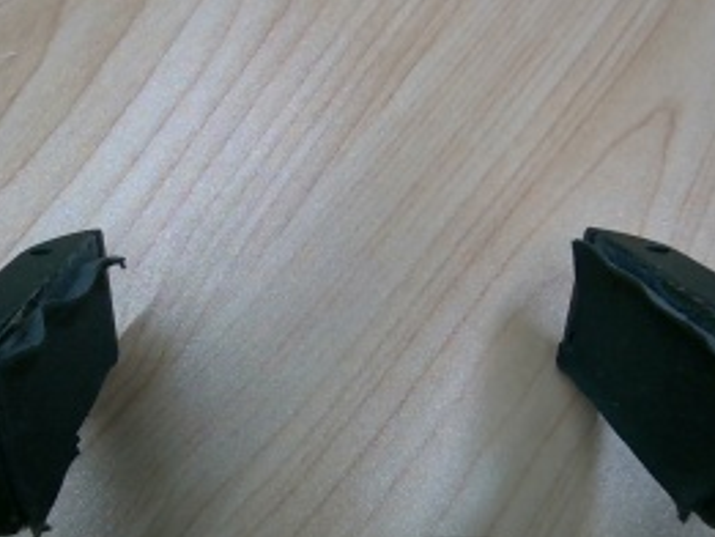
(1) Less than 6.6 inches from the camera: is that where pixel (x=91, y=269) is? Answer yes or no.
Solution: Yes
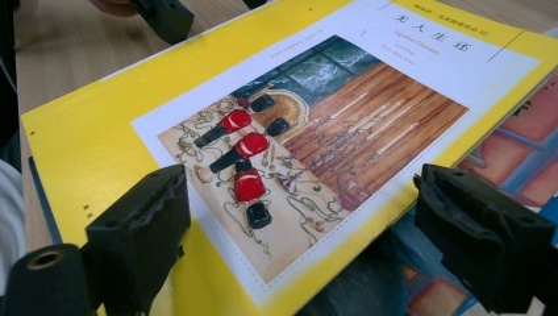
(2) Less than 2 inches from the camera: is that where pixel (x=71, y=221) is? Answer yes or no.
Solution: No
